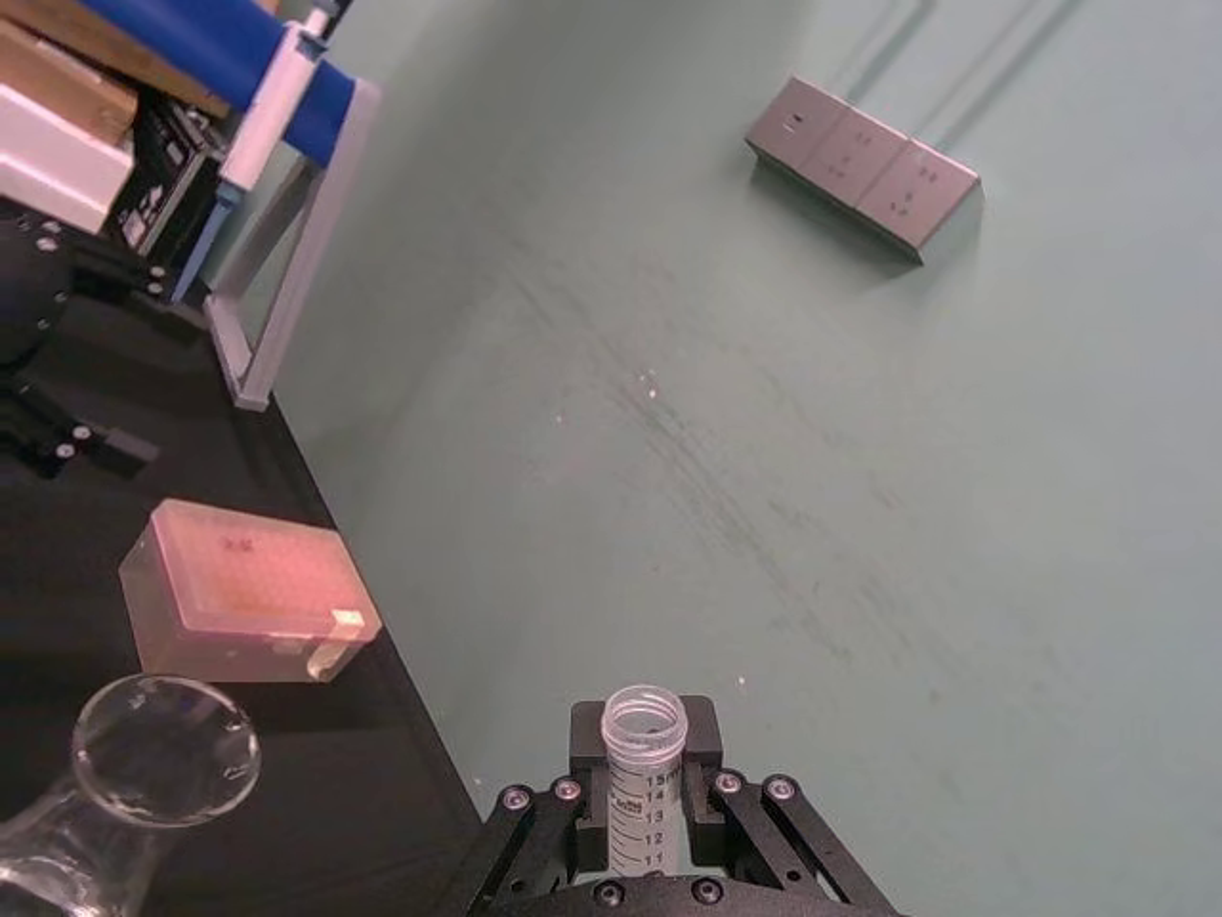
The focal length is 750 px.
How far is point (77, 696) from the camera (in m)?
0.347
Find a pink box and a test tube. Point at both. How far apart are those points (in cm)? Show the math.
Pink box: at (239, 597), depth ≈ 38.3 cm
Test tube: at (642, 717), depth ≈ 15.0 cm
Gap in the image plane ≈ 19.6 cm
Depth gap = 38.3 − 15.0 = 23.3 cm
Total distance = √(gap in the image plane² + depth gap²) = √(19.6² + 23.3²) = 30.4 cm
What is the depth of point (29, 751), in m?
0.318
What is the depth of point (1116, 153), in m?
0.660
